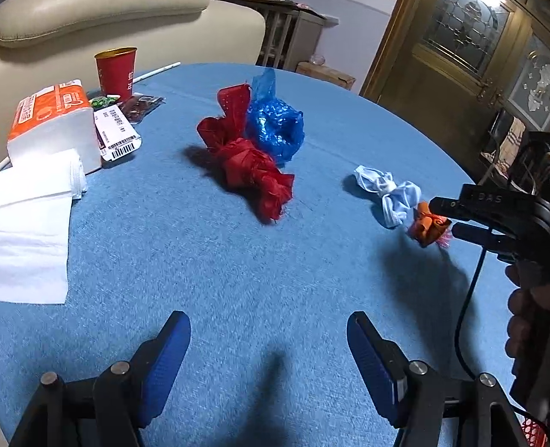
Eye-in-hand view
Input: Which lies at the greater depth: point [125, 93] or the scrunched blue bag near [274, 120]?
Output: Point [125, 93] is further.
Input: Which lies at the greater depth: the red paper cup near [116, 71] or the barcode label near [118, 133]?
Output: The red paper cup is further.
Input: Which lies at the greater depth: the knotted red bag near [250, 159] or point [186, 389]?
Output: The knotted red bag near [250, 159] is further.
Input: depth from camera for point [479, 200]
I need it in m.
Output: 0.166 metres from the camera.
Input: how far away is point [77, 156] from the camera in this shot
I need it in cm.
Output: That's 17.0 centimetres.
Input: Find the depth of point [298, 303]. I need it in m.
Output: That's 0.177 metres.
